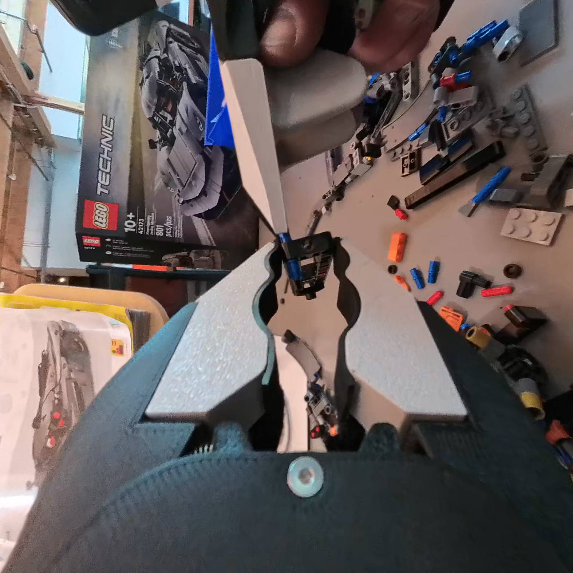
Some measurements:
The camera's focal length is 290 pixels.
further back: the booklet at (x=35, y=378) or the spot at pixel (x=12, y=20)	the spot at pixel (x=12, y=20)
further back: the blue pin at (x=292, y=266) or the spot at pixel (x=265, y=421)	the spot at pixel (x=265, y=421)
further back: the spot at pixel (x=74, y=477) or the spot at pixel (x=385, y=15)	the spot at pixel (x=385, y=15)
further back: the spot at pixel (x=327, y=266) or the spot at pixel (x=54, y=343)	the spot at pixel (x=54, y=343)
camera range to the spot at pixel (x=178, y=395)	7.0 cm
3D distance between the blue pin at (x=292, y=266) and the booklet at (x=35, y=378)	36.3 cm
